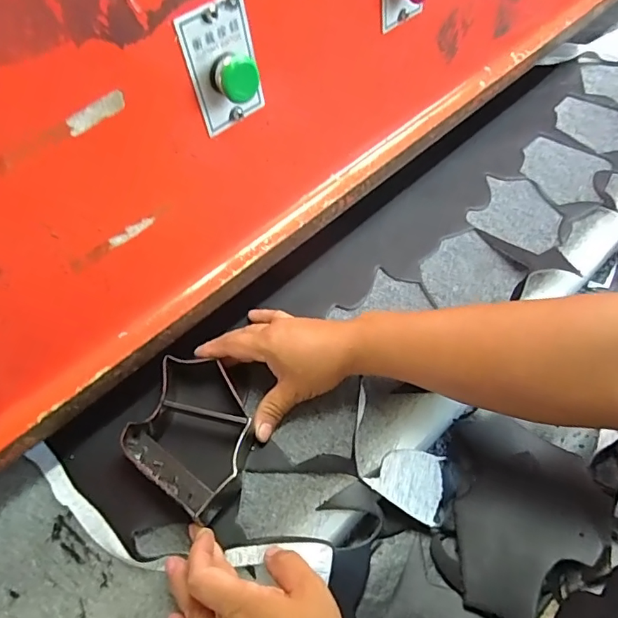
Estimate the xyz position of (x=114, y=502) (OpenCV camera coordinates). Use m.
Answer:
(-0.167, 0.166, 0.427)

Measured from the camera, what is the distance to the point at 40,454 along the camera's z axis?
1.503 ft

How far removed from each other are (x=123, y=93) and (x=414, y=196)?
380 millimetres

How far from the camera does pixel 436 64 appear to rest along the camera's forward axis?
0.589 meters

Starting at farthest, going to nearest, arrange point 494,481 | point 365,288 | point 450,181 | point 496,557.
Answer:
point 450,181 → point 365,288 → point 494,481 → point 496,557

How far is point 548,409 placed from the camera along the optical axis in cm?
35.7

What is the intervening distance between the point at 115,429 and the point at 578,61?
0.827 m

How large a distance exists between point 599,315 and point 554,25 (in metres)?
0.568

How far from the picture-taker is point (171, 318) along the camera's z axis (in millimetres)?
463

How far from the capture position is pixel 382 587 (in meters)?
0.400

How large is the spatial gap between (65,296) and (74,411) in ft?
0.343

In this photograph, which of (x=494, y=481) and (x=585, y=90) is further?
(x=585, y=90)

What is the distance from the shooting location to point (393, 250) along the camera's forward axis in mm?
569

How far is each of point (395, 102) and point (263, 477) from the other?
1.400 feet

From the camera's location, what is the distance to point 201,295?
18.69 inches

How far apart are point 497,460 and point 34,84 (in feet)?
1.493

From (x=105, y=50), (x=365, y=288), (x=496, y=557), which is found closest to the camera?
(x=105, y=50)

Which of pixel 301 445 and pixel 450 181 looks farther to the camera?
pixel 450 181

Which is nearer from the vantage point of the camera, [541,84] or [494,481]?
[494,481]

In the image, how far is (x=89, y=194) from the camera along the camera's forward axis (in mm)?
365

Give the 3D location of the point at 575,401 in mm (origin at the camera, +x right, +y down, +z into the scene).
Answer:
(183, 64, 342)

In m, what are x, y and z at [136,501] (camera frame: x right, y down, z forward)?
(-0.147, 0.164, 0.425)

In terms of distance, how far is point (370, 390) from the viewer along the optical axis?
46.3 cm
